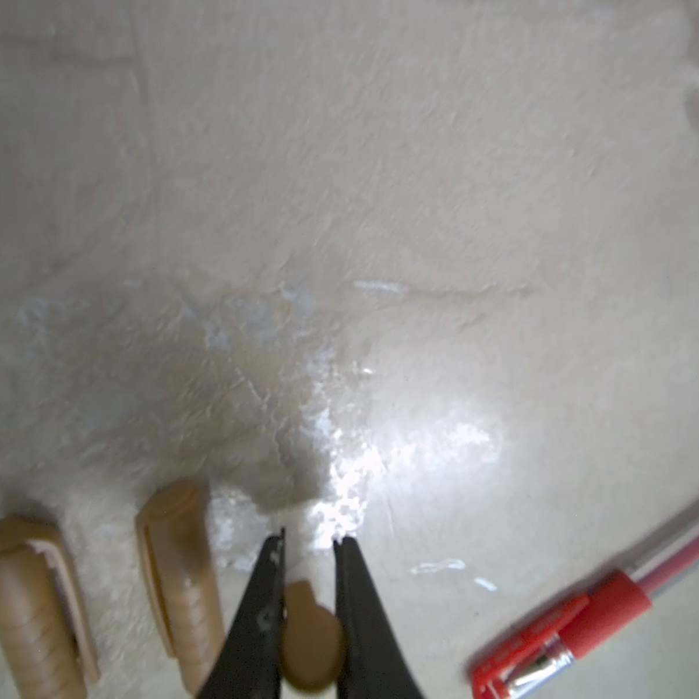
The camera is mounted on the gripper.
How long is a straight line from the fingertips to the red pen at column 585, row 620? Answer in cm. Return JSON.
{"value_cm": 10}
